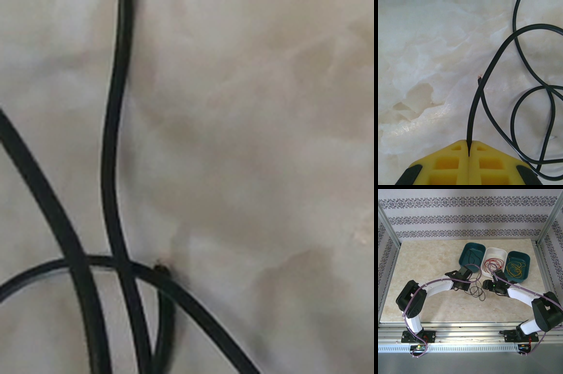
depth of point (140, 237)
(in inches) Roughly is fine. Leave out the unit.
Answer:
7
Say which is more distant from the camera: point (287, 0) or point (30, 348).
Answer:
point (30, 348)
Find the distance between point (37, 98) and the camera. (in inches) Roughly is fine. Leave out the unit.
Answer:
8
